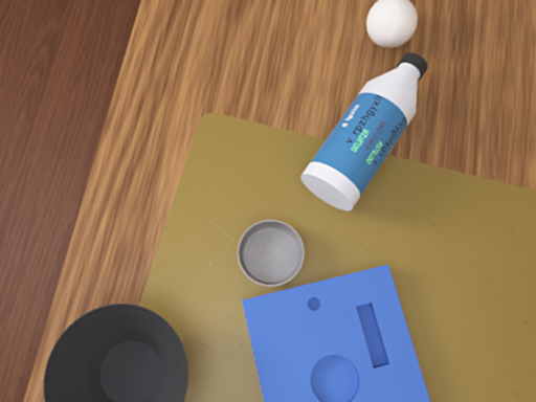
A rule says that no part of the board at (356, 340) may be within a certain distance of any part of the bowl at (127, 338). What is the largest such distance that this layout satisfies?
Roughly 0.068 meters
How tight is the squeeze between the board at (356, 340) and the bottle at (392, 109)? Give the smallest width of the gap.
Roughly 0.062 meters
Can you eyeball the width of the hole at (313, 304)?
Roughly 0.013 meters
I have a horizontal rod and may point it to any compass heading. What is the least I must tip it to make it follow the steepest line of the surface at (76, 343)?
Roughly 53 deg
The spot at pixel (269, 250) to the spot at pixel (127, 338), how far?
Roughly 0.166 meters
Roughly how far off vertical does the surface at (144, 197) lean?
Roughly 90 deg
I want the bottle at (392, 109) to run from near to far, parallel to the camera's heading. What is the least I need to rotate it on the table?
Roughly 36 deg
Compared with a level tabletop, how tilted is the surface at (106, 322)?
Roughly 52 deg
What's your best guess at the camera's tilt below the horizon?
Roughly 75 deg
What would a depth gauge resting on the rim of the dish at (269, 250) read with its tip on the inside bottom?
Roughly 0.016 meters
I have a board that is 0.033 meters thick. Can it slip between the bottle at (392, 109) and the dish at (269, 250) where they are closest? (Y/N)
Y
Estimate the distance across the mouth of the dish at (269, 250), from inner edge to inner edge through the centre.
Roughly 0.065 meters
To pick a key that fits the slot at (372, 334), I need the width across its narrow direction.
Roughly 0.016 meters
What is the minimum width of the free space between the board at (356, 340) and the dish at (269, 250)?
Roughly 0.006 meters
